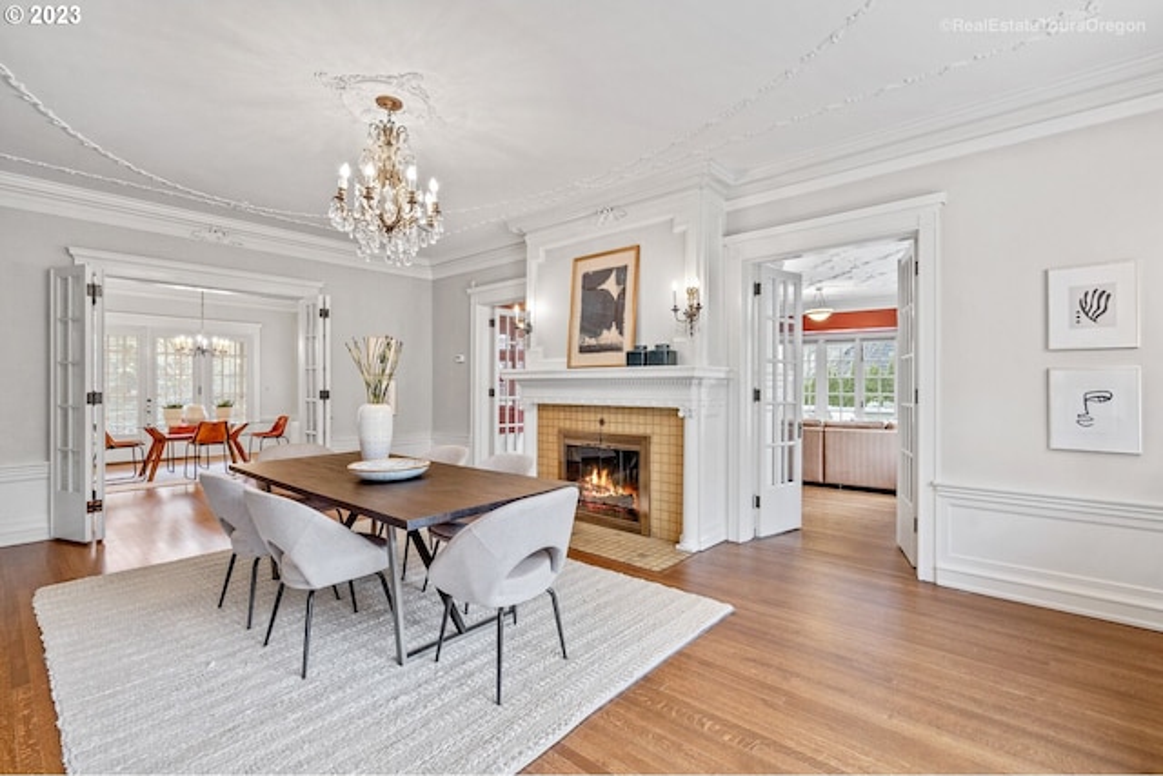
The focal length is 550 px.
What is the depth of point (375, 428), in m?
3.074
